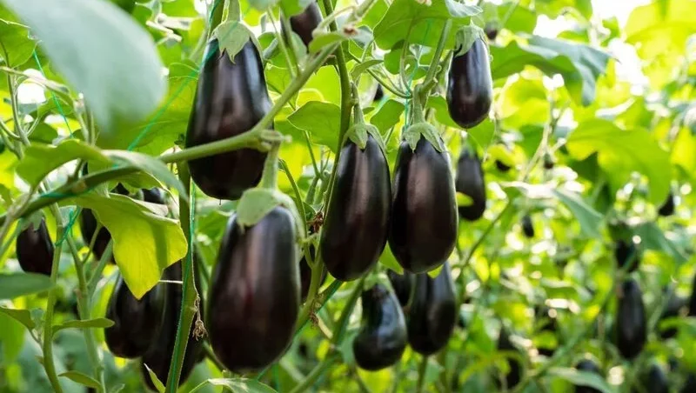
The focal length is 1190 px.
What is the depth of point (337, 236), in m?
1.316
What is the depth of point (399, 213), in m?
1.387
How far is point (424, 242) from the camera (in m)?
1.367
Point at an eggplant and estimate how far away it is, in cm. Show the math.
Position in the image: (255, 293)
Endpoints: (241, 371), (274, 208)
Size in pixels = √((274 - 241)² + (371 - 208)²) = 166 px
True size ≈ 16.1 cm
Depth = focal length · true size / size in pixels = 1190 · 16.1 / 166 = 115.4 cm
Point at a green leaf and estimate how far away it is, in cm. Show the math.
Position in the image: (137, 237)
Endpoints: (94, 193), (163, 269)
Size in pixels = √((163 - 94)² + (269 - 193)²) = 103 px
True size ≈ 12.3 cm
Depth = focal length · true size / size in pixels = 1190 · 12.3 / 103 = 142.1 cm
